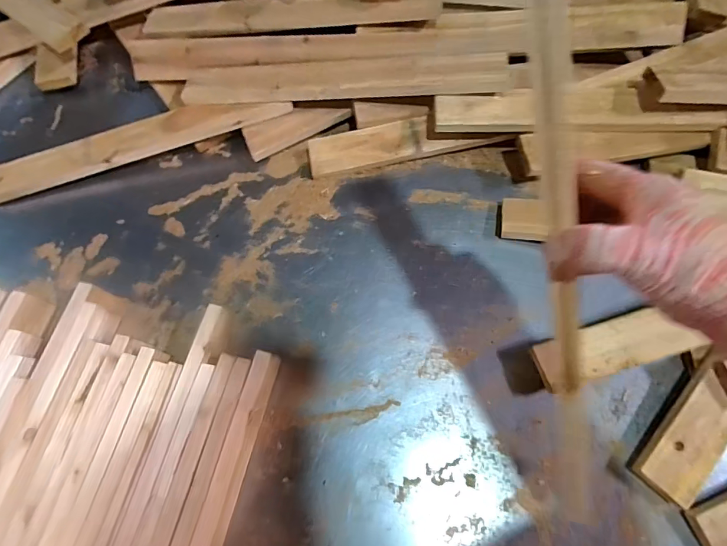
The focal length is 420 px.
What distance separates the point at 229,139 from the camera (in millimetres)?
699

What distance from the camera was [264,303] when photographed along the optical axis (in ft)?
1.923

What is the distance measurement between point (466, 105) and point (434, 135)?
0.064m

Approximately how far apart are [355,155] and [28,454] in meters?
0.564

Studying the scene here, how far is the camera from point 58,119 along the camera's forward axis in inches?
28.43

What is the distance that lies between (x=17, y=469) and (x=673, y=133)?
95.7cm

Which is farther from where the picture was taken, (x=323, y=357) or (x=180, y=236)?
(x=180, y=236)

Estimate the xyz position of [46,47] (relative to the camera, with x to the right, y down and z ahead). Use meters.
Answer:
(-0.527, -0.374, 0.696)

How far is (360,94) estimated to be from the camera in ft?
2.048

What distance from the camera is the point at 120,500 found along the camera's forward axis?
1.477 feet

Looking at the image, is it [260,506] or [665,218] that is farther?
[260,506]

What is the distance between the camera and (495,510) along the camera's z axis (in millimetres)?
490

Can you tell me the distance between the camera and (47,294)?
0.610 metres

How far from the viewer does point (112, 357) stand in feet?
1.654

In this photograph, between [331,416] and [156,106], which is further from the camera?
[156,106]

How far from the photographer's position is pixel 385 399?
535 millimetres

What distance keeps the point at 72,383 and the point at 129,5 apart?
2.112 feet

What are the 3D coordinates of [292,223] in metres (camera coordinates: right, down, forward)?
(-0.107, -0.074, 0.631)

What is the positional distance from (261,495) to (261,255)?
0.314m

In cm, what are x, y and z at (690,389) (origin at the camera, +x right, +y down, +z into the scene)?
(39.9, 14.2, 51.1)

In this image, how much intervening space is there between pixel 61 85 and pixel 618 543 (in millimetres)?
1046

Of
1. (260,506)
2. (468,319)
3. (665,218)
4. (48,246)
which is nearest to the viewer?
(665,218)

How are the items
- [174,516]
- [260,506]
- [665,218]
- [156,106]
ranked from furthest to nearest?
[156,106]
[260,506]
[174,516]
[665,218]
